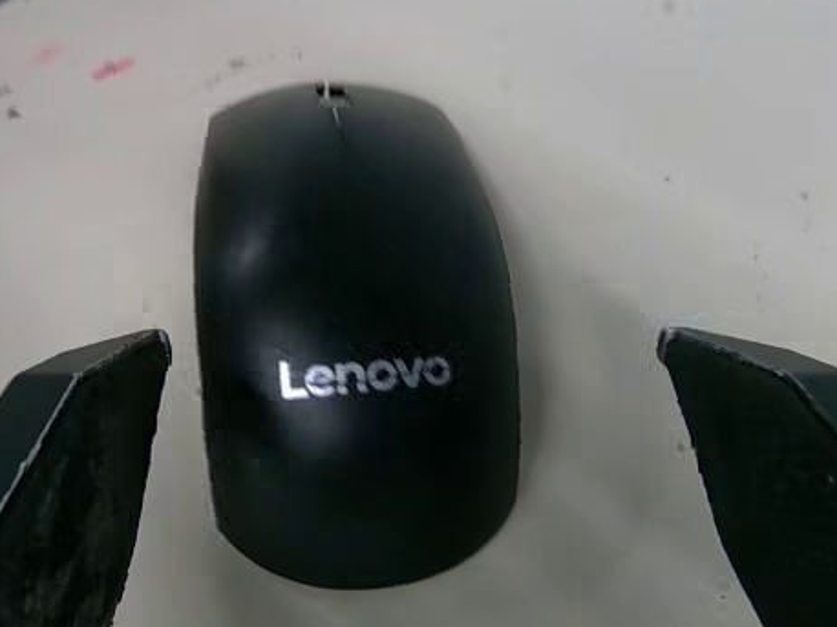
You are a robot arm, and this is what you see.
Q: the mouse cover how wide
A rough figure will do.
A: 5cm.
